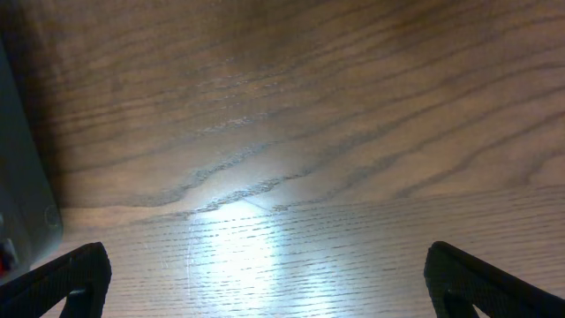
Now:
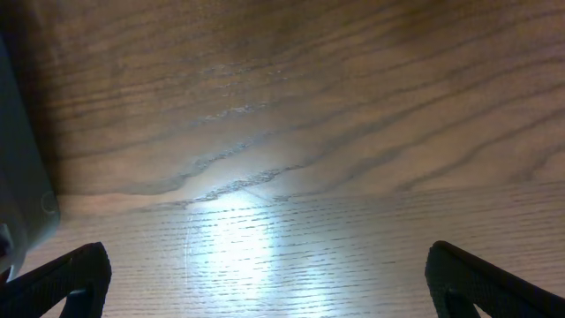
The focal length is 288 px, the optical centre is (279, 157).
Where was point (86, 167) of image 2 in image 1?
[89, 180]
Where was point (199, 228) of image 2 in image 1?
[201, 238]
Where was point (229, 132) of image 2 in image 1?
[228, 144]
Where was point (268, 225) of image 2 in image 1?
[269, 234]
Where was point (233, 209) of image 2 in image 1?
[234, 219]
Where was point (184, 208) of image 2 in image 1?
[186, 218]
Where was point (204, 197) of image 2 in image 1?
[205, 208]
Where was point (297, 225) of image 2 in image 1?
[297, 234]
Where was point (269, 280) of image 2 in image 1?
[271, 289]
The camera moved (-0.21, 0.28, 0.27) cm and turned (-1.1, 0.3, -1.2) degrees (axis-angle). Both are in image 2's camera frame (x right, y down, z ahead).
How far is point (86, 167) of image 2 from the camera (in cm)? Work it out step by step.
In image 1: (89, 180)
Lens distortion: small
Corrected for the turn = (89, 180) rotated by (1.1, -0.3, 1.2) degrees = (87, 171)
Disparity in y = 171 - 167 = 4 px, too small to triangulate
Depth by eye ≈ 20.8 cm
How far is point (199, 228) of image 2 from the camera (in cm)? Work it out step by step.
In image 1: (201, 238)
Lens distortion: small
Corrected for the turn = (201, 238) rotated by (1.1, -0.3, 1.2) degrees = (198, 231)
Disparity in y = 231 - 228 = 3 px, too small to triangulate
Depth by eye ≈ 21.0 cm
